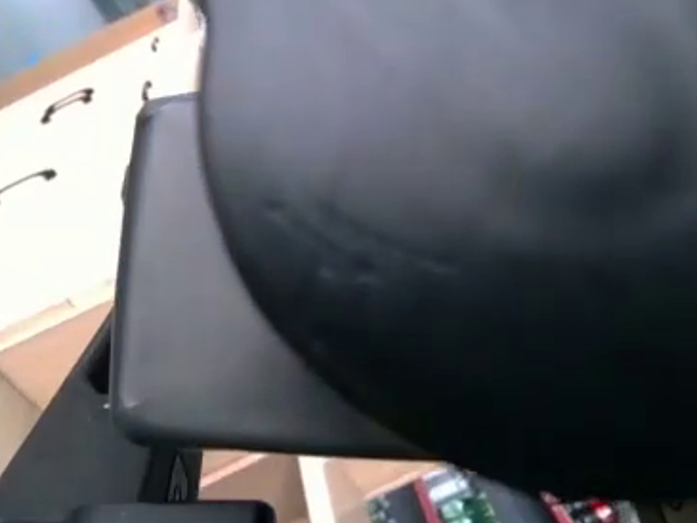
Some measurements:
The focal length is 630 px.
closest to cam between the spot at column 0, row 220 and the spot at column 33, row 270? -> spot at column 33, row 270
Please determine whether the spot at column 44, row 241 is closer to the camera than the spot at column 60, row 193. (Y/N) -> Y
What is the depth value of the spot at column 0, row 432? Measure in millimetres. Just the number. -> 642
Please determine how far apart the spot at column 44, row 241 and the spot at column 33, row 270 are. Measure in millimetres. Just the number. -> 71
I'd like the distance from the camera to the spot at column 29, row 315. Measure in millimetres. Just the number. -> 665
